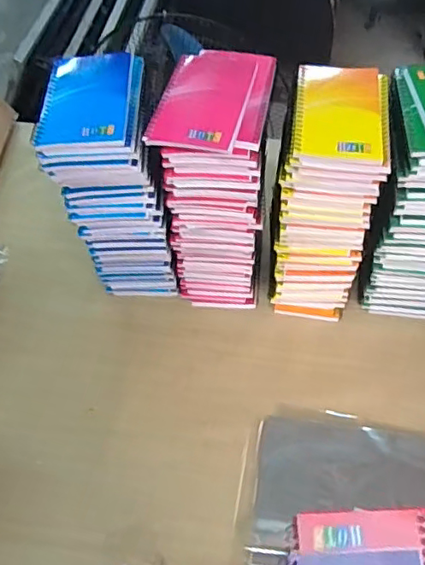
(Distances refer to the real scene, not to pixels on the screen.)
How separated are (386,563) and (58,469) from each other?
0.40 meters

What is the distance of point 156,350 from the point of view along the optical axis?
699mm

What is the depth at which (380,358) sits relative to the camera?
2.254ft

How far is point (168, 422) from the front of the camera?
653mm

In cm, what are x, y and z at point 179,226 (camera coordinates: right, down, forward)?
(-3.6, -6.1, 60.7)

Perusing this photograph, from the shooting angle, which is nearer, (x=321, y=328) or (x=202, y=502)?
(x=202, y=502)

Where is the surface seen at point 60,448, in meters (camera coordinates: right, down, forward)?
(-0.167, 0.182, 0.639)

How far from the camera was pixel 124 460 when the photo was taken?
0.63 metres

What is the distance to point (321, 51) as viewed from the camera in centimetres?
219.2

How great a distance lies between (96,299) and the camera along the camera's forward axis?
737 mm

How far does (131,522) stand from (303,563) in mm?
295

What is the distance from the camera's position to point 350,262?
615 millimetres

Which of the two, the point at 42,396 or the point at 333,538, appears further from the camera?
the point at 42,396

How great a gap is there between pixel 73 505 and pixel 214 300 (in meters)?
0.28

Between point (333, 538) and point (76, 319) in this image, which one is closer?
point (333, 538)

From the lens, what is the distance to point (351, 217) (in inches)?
21.80

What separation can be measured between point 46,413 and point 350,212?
1.353 ft

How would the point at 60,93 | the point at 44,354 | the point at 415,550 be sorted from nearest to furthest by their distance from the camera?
the point at 415,550
the point at 60,93
the point at 44,354

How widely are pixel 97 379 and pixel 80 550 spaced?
0.18 metres

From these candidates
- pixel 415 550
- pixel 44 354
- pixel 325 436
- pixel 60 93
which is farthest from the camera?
pixel 44 354

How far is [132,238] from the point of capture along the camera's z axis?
0.65 meters

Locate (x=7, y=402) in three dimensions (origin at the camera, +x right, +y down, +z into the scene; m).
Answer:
(-0.237, 0.138, 0.674)

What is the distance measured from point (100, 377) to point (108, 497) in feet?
0.45
